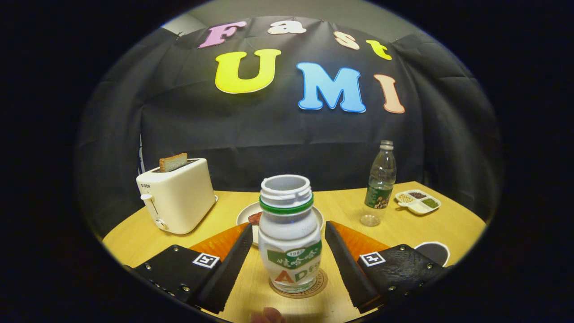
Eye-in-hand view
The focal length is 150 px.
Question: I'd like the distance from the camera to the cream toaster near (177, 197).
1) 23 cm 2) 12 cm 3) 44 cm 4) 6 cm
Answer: 1

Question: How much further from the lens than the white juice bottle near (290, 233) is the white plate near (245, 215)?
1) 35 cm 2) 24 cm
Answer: 2

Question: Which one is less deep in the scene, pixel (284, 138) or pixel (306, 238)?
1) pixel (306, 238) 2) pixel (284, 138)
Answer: 1

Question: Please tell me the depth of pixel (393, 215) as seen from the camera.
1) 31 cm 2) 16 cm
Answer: 1

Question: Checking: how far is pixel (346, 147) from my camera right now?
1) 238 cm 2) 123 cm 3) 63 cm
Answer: 3

